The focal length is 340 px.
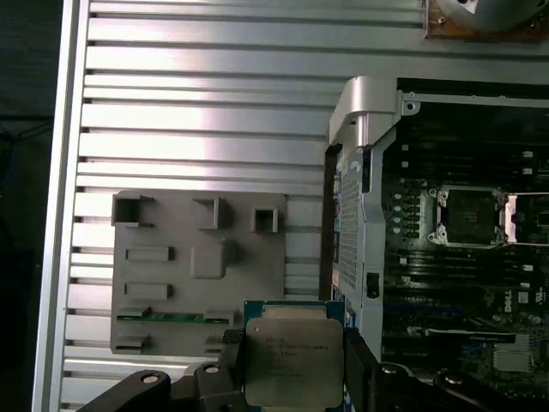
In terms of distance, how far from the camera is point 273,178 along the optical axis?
44.1 centimetres

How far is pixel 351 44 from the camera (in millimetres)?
447

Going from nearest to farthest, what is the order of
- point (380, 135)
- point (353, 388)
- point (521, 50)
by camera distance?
point (353, 388) < point (380, 135) < point (521, 50)

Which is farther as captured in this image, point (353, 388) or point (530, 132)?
point (530, 132)

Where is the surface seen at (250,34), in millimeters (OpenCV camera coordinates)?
(-30, -233, 452)

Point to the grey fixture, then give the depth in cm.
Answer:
(197, 267), 29.1 cm

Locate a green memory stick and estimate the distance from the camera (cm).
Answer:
(172, 316), 41.4 cm

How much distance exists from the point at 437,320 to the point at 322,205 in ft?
0.635

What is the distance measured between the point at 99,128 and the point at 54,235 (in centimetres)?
15.3

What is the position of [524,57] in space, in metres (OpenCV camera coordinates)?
(0.330, -0.199, 0.441)

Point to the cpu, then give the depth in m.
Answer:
(293,358), 0.147 m

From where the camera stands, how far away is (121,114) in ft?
1.474

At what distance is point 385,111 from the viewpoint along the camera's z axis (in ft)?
0.884

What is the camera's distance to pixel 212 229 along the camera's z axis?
0.431 meters

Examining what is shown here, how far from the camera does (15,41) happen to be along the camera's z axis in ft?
4.457

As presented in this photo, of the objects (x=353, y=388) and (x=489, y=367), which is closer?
(x=353, y=388)

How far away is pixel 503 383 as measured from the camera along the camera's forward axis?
1.283 feet

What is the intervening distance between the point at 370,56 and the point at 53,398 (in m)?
0.600

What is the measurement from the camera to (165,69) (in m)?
0.452

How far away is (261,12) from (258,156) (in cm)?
19.6
